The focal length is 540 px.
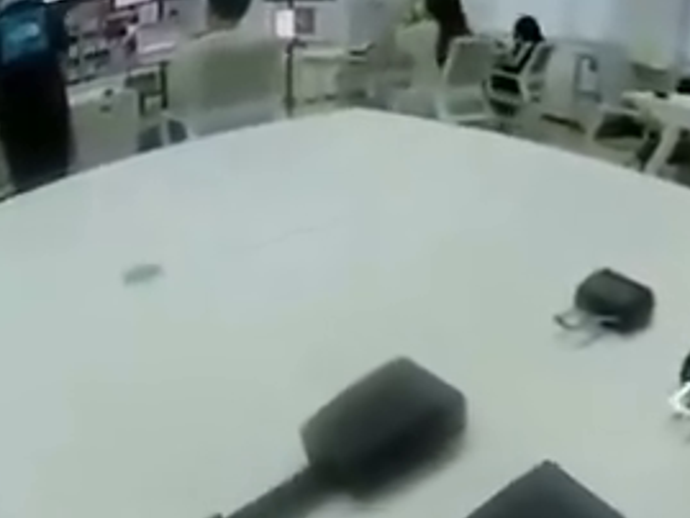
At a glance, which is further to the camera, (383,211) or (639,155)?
(639,155)

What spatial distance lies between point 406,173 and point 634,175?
1.122 ft

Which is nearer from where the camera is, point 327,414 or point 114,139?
point 327,414

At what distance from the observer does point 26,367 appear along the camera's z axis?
0.35m

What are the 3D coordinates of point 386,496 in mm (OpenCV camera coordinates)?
(16, 108, 231)

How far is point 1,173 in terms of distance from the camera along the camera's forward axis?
194.7cm

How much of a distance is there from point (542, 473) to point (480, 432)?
0.06 meters

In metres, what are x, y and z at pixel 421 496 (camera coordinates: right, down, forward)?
(0.033, 0.108, 0.230)

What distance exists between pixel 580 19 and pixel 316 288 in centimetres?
538.7

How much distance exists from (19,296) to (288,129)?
637mm

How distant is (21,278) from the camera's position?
0.50m

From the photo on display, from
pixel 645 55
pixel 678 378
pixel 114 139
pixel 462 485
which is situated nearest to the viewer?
pixel 462 485

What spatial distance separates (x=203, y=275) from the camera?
1.500ft

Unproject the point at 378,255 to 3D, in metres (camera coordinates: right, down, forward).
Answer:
(0.029, -0.003, 0.469)

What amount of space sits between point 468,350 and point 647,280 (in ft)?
0.65

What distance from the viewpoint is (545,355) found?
0.32 metres

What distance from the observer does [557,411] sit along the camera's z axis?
27.4 centimetres

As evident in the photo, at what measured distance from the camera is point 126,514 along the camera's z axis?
0.22m

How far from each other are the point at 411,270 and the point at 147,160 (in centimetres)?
63.0

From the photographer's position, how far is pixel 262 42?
2345 mm

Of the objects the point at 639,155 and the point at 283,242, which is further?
the point at 639,155

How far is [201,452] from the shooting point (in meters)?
0.26

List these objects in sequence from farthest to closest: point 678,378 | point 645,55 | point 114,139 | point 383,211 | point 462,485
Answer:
point 645,55 → point 114,139 → point 383,211 → point 678,378 → point 462,485
